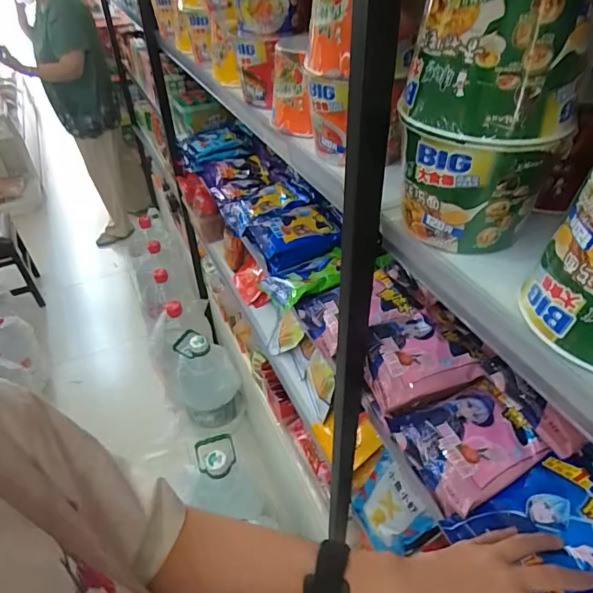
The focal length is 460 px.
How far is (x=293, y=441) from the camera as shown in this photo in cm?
125.3

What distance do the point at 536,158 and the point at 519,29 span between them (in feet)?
0.314

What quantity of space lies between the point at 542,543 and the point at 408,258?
0.964 feet

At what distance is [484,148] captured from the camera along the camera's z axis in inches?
13.90

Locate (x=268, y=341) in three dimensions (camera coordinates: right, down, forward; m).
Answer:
(-0.071, 0.115, 1.167)

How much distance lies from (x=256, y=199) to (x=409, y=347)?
0.569 m

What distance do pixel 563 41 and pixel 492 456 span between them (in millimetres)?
401

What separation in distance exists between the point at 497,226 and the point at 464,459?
10.37 inches

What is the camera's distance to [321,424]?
0.979 metres

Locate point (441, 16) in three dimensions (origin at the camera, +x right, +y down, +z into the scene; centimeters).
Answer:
(10.6, -20.4, 33.3)

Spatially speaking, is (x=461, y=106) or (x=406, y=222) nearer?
(x=461, y=106)

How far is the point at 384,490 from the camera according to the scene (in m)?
0.739

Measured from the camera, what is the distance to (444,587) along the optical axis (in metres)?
0.355

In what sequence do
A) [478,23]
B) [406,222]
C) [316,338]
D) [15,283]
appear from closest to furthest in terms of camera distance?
1. [478,23]
2. [406,222]
3. [316,338]
4. [15,283]

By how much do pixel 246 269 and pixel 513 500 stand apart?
1022 millimetres

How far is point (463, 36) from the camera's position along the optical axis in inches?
12.66

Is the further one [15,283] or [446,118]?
[15,283]

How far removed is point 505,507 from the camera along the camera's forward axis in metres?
0.473

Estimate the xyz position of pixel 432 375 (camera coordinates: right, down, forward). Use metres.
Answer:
(0.169, 0.098, 0.570)

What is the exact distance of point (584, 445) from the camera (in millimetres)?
490

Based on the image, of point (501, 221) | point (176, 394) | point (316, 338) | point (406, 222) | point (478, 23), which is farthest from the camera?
point (176, 394)

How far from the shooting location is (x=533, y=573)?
1.259ft

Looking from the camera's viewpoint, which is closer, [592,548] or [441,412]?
[592,548]
